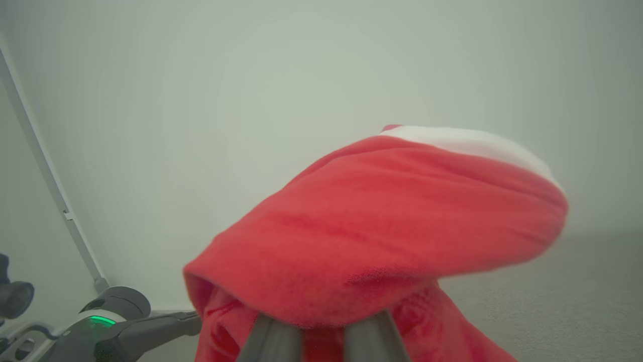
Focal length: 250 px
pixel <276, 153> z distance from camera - 68.0 cm
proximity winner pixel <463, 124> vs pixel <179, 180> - pixel <463, 124>
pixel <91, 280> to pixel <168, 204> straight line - 45.7 cm
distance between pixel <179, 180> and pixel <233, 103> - 28.7 cm
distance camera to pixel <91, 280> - 86.3 cm
